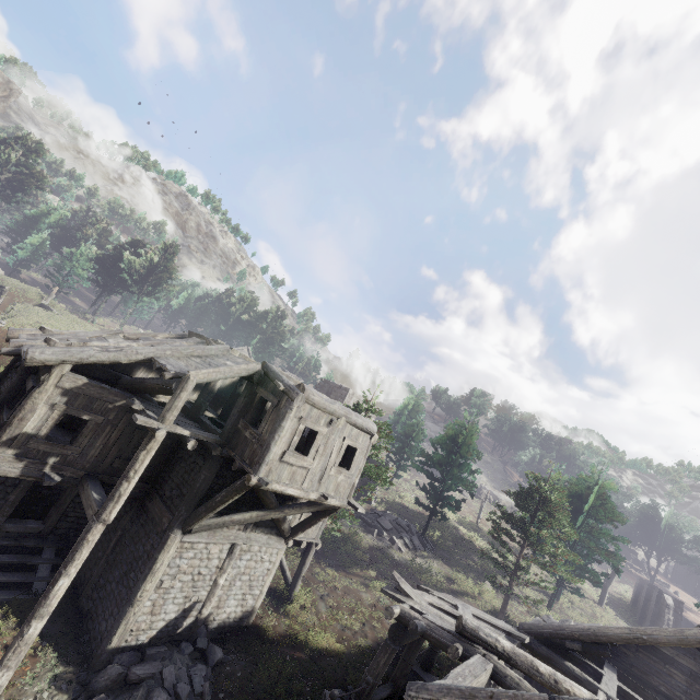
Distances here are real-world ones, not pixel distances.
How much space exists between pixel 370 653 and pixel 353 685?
5.99ft

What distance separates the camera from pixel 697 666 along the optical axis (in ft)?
41.9

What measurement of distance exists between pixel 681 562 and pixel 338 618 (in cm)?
6891

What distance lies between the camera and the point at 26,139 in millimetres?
45281

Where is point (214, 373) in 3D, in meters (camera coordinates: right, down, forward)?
(-4.28, 0.75, 11.10)

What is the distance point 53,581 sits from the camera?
921 centimetres

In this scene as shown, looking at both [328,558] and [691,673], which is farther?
[328,558]

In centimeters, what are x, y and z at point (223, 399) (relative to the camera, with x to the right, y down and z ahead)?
(-695, 274, 1927)

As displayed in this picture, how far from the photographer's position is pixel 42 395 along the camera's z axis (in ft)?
33.4

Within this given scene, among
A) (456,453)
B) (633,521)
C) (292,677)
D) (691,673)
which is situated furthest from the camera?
(633,521)

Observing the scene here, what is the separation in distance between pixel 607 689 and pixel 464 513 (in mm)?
36494

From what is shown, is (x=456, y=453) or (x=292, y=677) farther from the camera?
(x=456, y=453)

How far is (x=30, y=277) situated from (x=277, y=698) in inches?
2981

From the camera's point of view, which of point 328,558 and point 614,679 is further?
point 328,558

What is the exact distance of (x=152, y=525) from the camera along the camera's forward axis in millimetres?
11758

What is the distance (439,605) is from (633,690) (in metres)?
9.23

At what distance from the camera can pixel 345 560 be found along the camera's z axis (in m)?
20.9

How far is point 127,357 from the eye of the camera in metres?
11.4

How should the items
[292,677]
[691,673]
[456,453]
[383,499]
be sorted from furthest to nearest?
[383,499] → [456,453] → [691,673] → [292,677]

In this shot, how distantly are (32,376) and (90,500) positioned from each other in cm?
439

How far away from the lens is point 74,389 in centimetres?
1066

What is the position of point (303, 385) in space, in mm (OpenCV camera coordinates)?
(-1481, 1132, 11148)

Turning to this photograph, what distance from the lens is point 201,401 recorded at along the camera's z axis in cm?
1355
